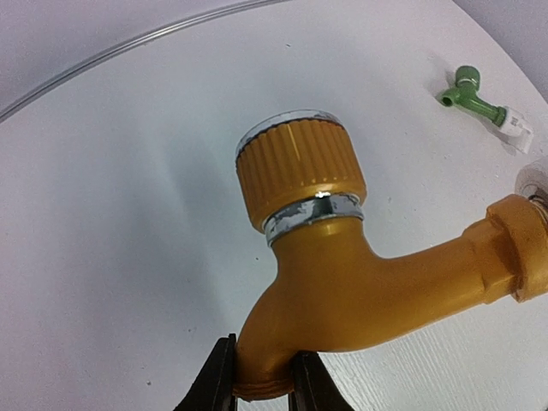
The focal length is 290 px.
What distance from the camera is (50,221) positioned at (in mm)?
241

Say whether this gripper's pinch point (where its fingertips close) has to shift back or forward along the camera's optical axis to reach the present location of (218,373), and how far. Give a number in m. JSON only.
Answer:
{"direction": "back", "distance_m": 0.027}

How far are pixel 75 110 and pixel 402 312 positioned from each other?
371 millimetres

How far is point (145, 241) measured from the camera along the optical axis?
0.795ft

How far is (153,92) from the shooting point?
29.9cm

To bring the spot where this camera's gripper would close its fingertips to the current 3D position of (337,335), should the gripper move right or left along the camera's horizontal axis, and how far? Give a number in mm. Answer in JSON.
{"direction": "right", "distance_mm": 18}

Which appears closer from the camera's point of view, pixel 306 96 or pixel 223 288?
pixel 223 288

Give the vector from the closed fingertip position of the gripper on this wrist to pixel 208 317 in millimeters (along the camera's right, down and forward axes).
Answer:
(-48, 45, 131)

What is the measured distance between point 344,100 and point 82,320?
35.1cm

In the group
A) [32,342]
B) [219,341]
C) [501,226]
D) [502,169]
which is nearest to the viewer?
[501,226]

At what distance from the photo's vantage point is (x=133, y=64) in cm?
31.4

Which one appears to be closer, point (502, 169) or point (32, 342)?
point (32, 342)

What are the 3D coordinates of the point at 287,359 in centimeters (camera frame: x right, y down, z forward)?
(0.6, 4.5, 7.4)

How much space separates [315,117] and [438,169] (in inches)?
10.75

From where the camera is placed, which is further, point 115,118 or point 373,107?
point 373,107

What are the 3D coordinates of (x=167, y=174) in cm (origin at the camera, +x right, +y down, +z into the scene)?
(-9.4, -2.5, 26.5)

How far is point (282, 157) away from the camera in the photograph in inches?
3.14

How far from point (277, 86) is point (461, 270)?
290mm

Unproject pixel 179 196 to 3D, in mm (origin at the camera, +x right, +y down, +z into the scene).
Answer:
(-80, -3, 259)

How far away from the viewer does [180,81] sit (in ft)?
1.00

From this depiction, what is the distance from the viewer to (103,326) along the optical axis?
21.3 centimetres

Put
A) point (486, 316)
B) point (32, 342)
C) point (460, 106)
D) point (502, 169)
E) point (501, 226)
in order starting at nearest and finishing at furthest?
point (501, 226) → point (32, 342) → point (486, 316) → point (502, 169) → point (460, 106)

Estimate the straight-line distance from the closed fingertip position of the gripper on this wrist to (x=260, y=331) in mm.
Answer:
22

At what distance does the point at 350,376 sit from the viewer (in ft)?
0.70

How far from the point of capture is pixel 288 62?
0.33 metres

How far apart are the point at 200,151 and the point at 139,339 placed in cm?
18.3
